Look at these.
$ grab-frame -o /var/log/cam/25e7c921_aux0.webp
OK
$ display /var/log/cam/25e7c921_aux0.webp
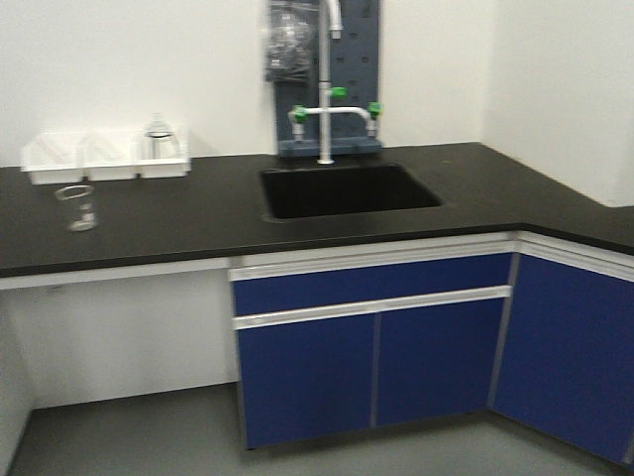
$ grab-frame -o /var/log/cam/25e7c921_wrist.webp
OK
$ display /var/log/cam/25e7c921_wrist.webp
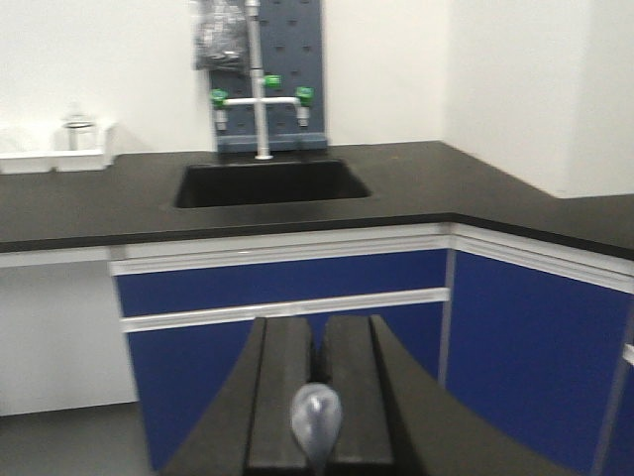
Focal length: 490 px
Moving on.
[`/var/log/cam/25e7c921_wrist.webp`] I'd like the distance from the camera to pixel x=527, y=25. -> The estimated depth of pixel x=527, y=25 from the camera is 1.199 m.
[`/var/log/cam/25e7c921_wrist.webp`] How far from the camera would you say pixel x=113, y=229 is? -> Pixel x=113, y=229 has a depth from the camera of 1.025 m.
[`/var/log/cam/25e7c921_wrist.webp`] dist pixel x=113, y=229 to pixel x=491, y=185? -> A straight line from pixel x=113, y=229 to pixel x=491, y=185 would be 0.913 m long.
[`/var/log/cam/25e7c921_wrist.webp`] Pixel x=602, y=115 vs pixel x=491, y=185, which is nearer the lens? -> In the comparison between pixel x=602, y=115 and pixel x=491, y=185, the closer to the camera is pixel x=602, y=115.
